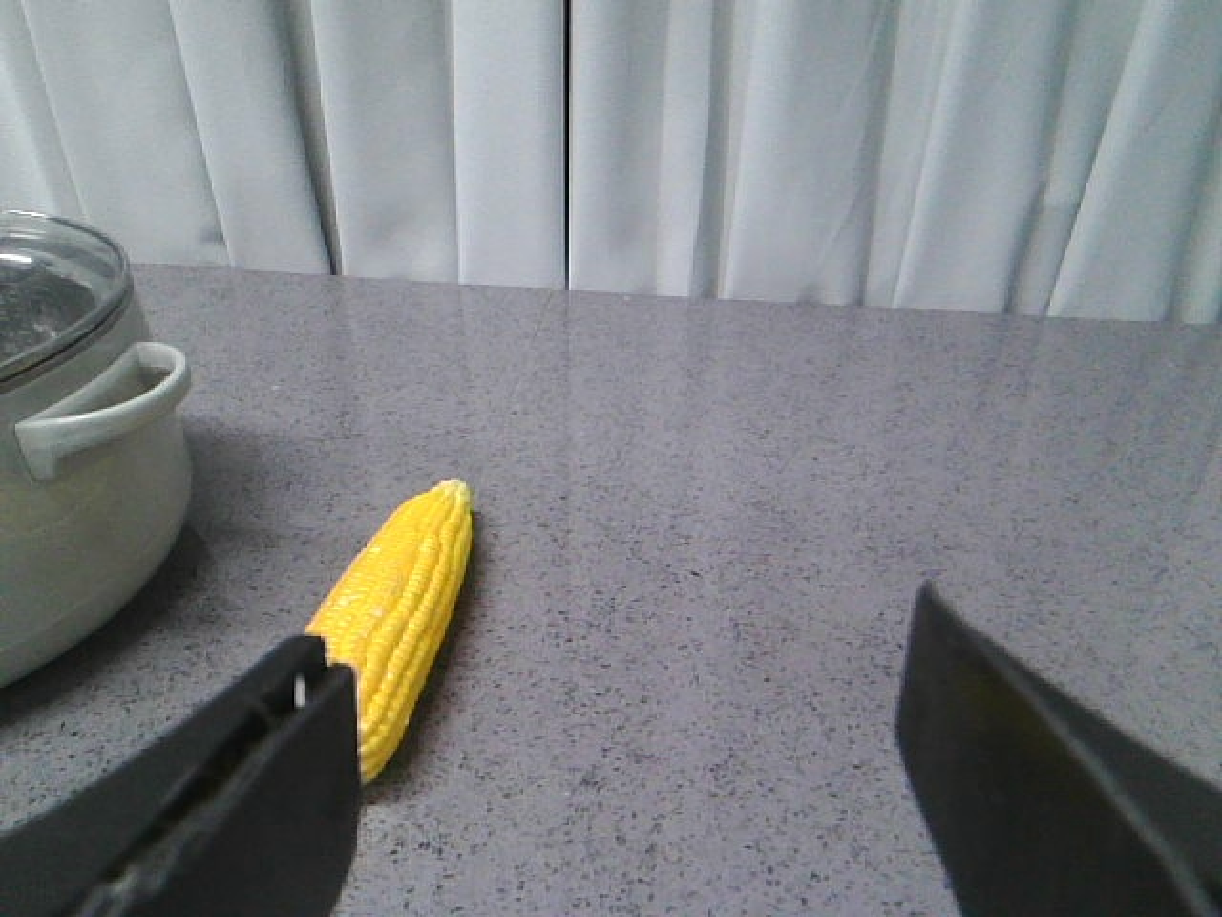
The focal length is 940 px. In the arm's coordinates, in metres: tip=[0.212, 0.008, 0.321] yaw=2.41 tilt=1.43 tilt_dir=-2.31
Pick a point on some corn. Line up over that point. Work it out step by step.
Corn: at (384, 619)
Going straight down, the gripper lands: below the picture
Offset right in the picture ≈ -0.091 m
Offset up in the picture ≈ 0.202 m
Picture right, in the arm's axes = (cos(yaw), sin(yaw)) = (cos(2.41), sin(2.41)) = (-0.744, 0.668)
Picture up, in the arm's axes = (-sin(yaw), cos(yaw)) = (-0.668, -0.744)
Move = offset right * picture right + offset up * picture up = -0.091 * (-0.744, 0.668) + 0.202 * (-0.668, -0.744) = (-0.067, -0.211) m
Target = tip + move = (0.212, 0.008) + (-0.067, -0.211) = (0.145, -0.203) m
Length of the move = sqrt((-0.067)^2 + (-0.211)^2) = 0.221 m
Lined up before the move (within 0.02 m)? 0.221 >= 0.02, so no
